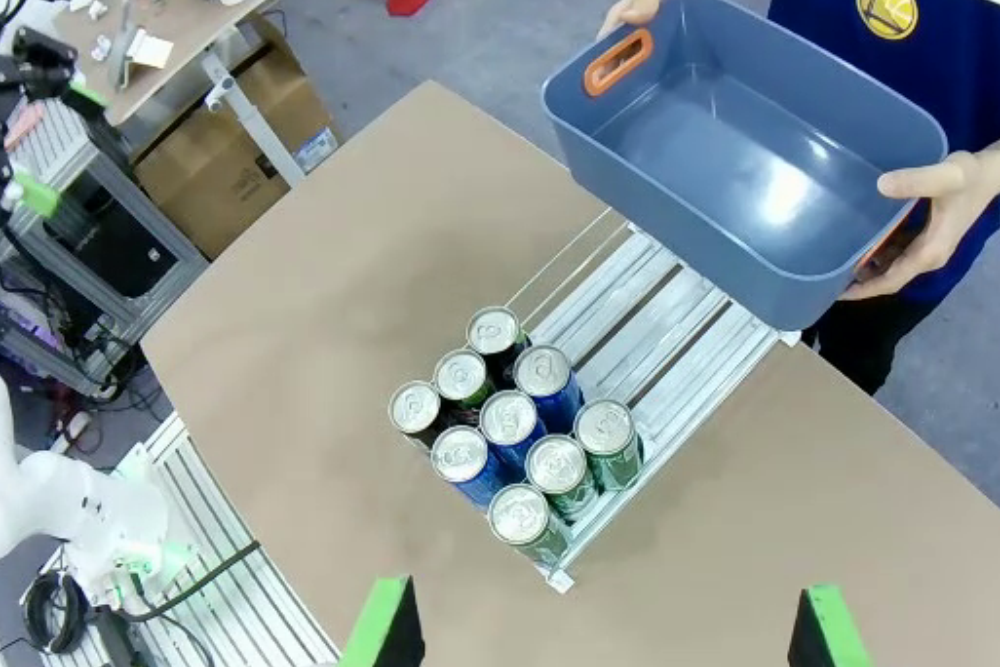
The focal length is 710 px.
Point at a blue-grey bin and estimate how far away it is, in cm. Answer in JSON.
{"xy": [741, 143], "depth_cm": 58.5}
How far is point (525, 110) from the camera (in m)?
2.058
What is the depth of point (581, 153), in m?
0.548
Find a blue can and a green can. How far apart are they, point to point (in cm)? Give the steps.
Blue can: at (542, 367), depth ≈ 63.1 cm
Green can: at (607, 433), depth ≈ 60.2 cm
Gap in the image plane ≈ 8.1 cm
Depth gap = 63.1 - 60.2 = 2.9 cm
Distance = sqrt(gap in the image plane^2 + depth gap^2) = sqrt(8.1^2 + 2.9^2) = 8.6 cm
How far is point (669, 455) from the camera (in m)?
0.727
